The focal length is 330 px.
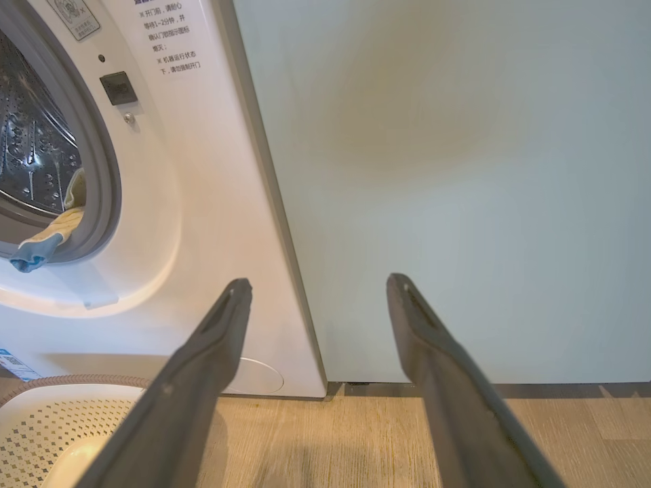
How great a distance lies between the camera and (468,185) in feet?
0.841

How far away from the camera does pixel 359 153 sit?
247 mm

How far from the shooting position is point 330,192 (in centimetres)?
27.0

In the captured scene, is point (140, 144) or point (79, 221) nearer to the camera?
point (140, 144)

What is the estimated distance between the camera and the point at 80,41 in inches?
8.91

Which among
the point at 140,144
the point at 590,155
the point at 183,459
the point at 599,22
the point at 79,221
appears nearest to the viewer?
the point at 183,459

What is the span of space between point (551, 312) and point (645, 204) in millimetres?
134

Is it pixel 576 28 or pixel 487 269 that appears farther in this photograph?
pixel 487 269

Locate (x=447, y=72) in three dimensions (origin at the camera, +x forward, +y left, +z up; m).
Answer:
(0.208, -0.077, 0.108)

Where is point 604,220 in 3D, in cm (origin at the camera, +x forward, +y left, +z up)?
(26.7, -22.7, 1.9)

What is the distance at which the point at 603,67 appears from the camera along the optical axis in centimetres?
19.9

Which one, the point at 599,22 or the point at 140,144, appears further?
the point at 140,144

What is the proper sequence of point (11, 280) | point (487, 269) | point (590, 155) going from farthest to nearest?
point (11, 280)
point (487, 269)
point (590, 155)

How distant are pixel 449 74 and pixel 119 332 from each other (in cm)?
48.1

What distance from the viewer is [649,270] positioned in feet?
0.967

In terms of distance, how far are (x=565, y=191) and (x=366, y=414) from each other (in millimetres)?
410

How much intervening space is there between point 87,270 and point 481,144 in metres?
0.441

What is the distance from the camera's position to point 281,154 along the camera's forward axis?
0.252 m

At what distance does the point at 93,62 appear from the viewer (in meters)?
0.235

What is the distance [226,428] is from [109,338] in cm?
22.4

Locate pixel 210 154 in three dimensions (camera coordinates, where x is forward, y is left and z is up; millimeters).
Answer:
(256, 90, 69)

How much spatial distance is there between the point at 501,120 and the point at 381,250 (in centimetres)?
13.8

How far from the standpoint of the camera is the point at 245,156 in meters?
0.255
